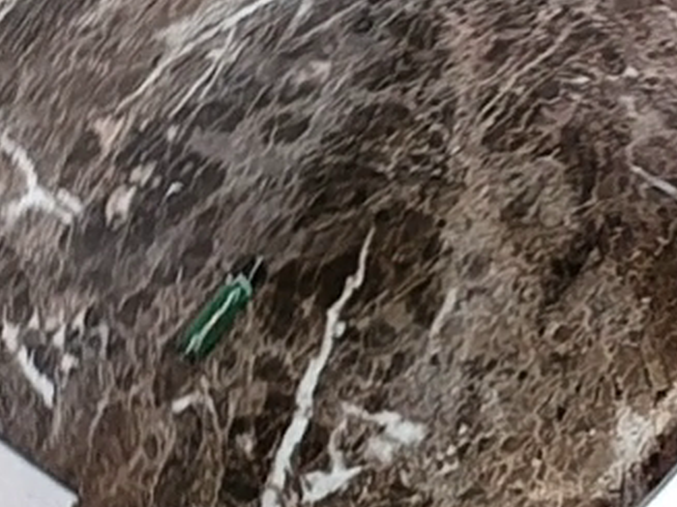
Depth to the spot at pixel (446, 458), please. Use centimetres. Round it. 22 centimetres
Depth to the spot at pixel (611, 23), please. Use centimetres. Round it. 26 centimetres
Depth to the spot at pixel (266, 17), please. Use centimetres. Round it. 29 centimetres
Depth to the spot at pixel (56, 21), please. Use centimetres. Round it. 31 centimetres
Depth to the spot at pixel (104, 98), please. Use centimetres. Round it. 29 centimetres
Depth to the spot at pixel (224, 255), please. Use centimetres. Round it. 25 centimetres
